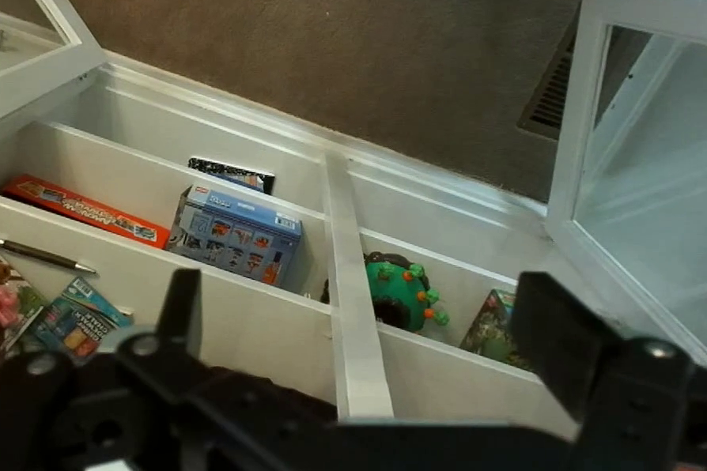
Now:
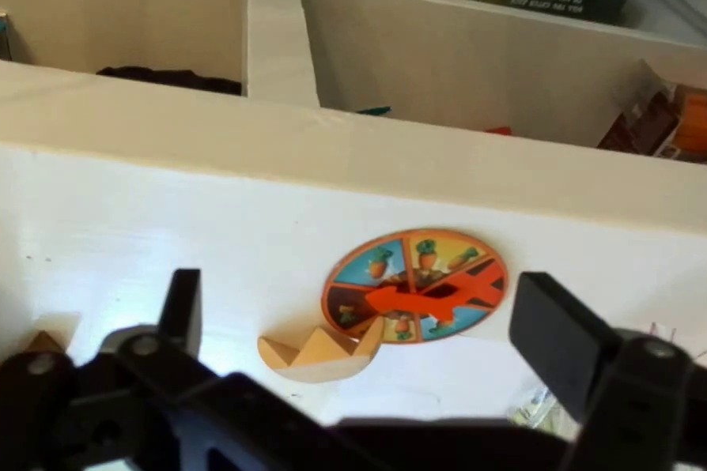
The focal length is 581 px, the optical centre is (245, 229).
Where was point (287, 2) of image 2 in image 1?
[375, 377]
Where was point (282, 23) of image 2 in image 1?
[373, 402]
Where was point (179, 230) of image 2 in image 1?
out of view
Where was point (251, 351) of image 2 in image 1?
out of view
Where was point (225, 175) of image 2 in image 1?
out of view
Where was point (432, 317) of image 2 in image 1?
out of view
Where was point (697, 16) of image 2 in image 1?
hidden
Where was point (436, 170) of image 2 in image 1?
out of view
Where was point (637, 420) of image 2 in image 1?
on the gripper
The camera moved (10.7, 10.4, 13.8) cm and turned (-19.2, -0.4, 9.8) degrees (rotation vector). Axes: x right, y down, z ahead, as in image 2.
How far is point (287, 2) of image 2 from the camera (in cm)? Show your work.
Same point in image 1: (375, 377)
Lens distortion: small
Corrected for the turn = (375, 377) rotated by (19.2, 0.4, -9.8) degrees = (383, 156)
Parallax in y = 156 - 2 = 154 px
Pixels from centre = 156 - 229 = -73 px
Depth = (focal length × move down - pixels from centre × move ahead) / parallax = (581 × 10.4 - (-73) × 13.8) / 154 = (6042.4 - (-1007.4)) / 154 = 7049.8 / 154 = 45.8 cm
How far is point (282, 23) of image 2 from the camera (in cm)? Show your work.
Same point in image 1: (373, 402)
Lens distortion: small
Corrected for the turn = (373, 402) rotated by (19.2, 0.4, -9.8) degrees = (383, 180)
Parallax in y = 180 - 23 = 157 px
Pixels from centre = 180 - 229 = -49 px
Depth = (focal length × move down - pixels from centre × move ahead) / parallax = (581 × 10.4 - (-49) × 13.8) / 157 = (6042.4 - (-676.2)) / 157 = 6718.6 / 157 = 42.8 cm
